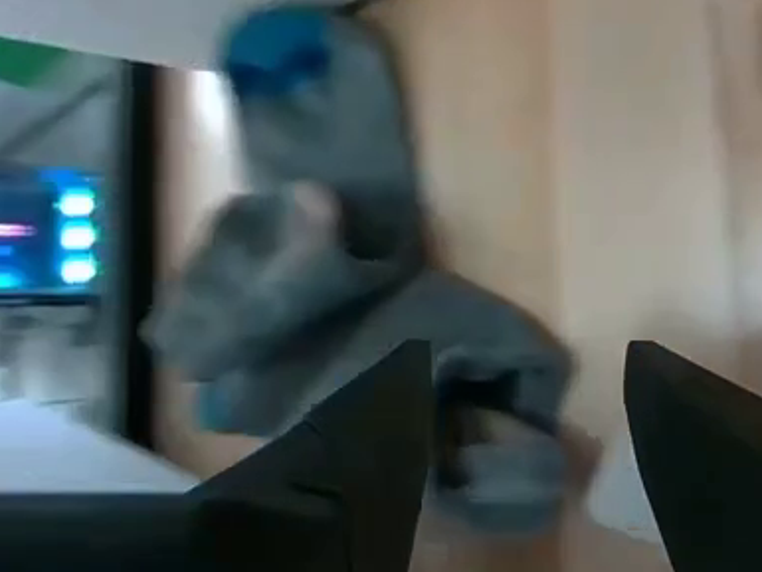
Question: How far is the grey garment at column 371, row 325 from the end effector fingertips, in inches? Leave out the unit.
Answer: 3.2

